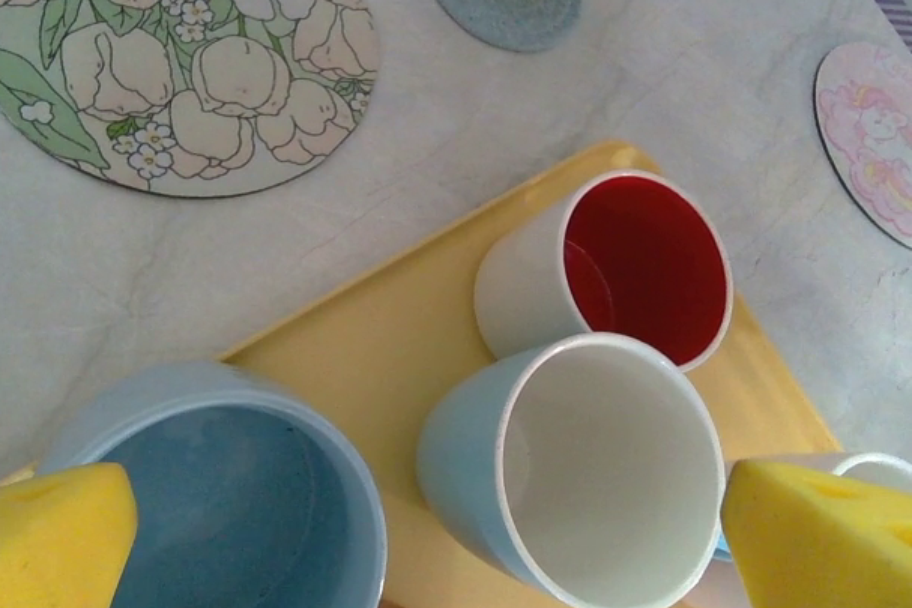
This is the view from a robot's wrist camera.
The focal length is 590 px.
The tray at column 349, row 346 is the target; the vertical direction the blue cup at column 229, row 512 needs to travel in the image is up.
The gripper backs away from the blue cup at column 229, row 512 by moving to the right.
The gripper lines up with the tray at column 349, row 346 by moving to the left.
